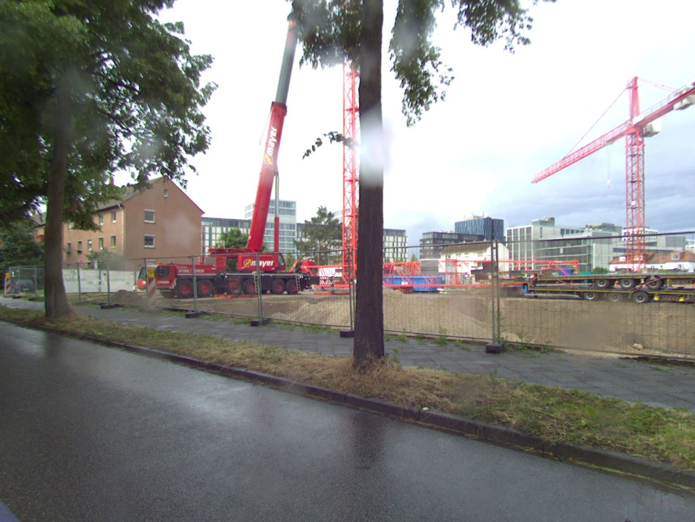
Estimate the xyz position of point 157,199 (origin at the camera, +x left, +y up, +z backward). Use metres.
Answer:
(21.72, 6.83, -52.19)

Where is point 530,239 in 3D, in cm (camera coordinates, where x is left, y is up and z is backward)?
(-320, 36, -805)

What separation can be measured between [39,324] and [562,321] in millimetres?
27828

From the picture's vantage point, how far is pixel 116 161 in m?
17.1

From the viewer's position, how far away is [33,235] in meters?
56.7

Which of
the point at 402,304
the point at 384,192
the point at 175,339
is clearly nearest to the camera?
the point at 384,192

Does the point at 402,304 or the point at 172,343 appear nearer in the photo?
the point at 172,343

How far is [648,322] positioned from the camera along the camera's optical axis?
86.8 ft

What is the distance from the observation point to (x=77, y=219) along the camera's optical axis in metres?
25.0

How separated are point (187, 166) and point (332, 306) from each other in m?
17.5

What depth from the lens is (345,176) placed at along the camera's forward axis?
59343mm

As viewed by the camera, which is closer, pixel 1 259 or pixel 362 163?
pixel 362 163

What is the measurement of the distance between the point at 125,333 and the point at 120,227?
43.4 m

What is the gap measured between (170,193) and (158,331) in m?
45.2

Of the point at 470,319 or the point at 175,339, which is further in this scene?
the point at 470,319

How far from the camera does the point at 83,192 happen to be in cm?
2280

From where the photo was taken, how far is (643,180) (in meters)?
80.4

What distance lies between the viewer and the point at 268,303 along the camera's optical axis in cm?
3287

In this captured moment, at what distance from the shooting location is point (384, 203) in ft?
20.0

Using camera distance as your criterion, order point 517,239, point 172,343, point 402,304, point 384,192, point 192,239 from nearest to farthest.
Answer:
point 384,192
point 517,239
point 172,343
point 402,304
point 192,239

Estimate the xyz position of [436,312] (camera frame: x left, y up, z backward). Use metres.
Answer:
(-4.97, -2.80, -25.57)

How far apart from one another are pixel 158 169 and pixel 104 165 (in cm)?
297

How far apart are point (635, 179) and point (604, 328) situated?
65.0m
